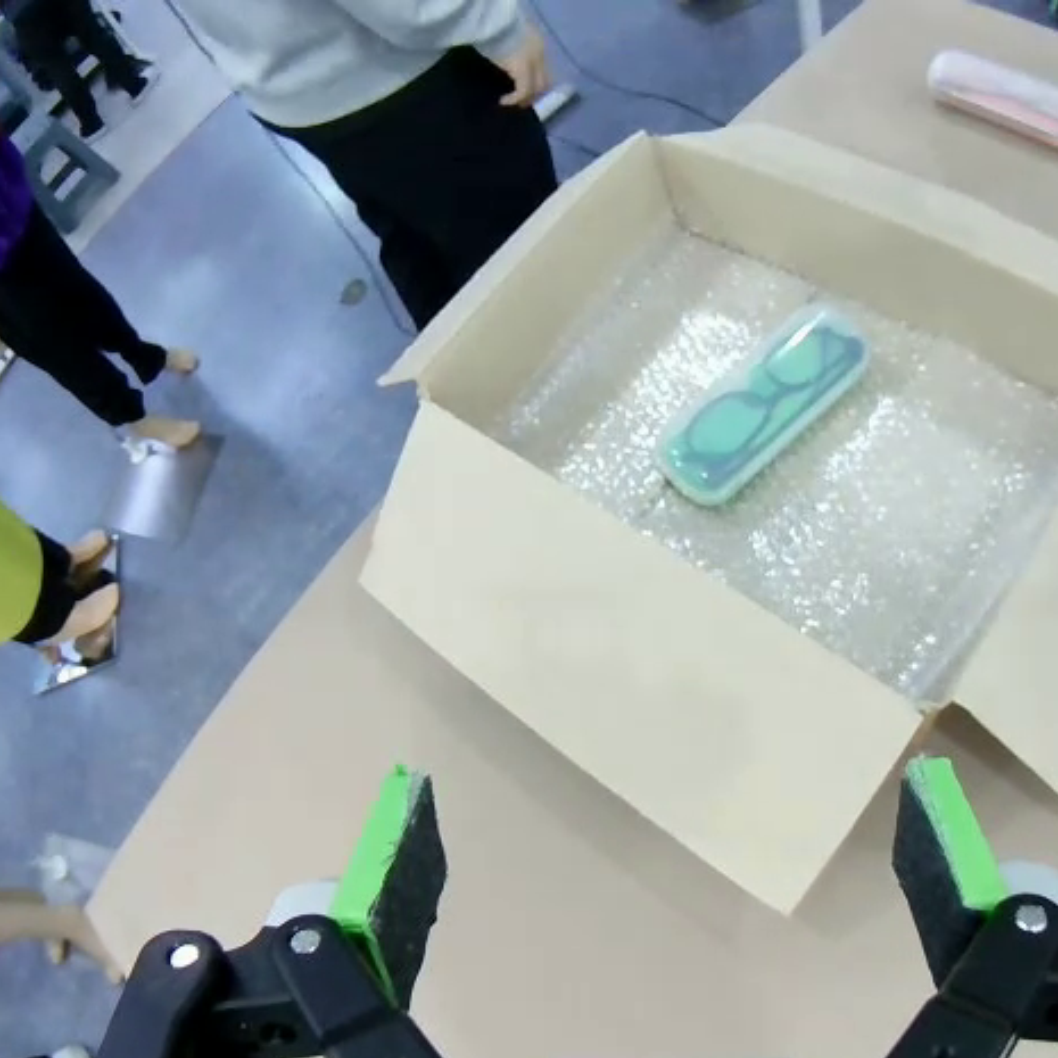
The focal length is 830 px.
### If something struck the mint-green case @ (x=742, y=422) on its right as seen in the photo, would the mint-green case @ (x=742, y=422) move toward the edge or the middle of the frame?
the middle

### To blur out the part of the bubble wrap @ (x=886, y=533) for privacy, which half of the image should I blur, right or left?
right

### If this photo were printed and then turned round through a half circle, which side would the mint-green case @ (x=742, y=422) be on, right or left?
left

